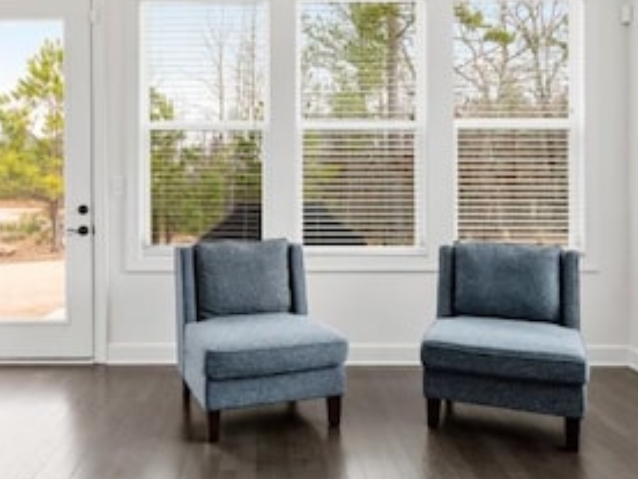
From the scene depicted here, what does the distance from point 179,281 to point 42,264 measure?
124 centimetres

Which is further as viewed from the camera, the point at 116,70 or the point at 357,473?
the point at 116,70

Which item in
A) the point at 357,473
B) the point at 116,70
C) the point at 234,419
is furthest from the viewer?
the point at 116,70

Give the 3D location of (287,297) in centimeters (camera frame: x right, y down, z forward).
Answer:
(-18, 31, 408)

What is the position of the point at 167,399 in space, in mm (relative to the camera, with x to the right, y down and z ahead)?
(-824, 848, 3980)

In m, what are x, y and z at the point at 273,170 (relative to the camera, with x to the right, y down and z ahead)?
(-0.30, -0.45, 4.62)

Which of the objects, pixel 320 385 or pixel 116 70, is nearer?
pixel 320 385

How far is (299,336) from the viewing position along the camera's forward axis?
3564 millimetres

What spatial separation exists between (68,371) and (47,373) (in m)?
0.12

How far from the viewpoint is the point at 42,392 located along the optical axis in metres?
4.05

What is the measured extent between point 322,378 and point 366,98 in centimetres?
193

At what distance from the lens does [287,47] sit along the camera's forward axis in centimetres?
456

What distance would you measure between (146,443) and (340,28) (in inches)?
109

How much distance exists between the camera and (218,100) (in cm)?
459

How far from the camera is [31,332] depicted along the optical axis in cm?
459

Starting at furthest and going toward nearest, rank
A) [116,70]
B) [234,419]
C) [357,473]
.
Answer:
1. [116,70]
2. [234,419]
3. [357,473]

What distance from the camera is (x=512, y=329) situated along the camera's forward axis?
3725 millimetres

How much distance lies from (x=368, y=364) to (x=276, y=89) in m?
1.83

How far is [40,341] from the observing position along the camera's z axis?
461cm

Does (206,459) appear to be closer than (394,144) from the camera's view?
Yes

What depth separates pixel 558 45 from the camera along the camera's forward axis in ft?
15.6

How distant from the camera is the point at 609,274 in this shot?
15.9 feet

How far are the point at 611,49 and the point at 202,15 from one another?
2.59m
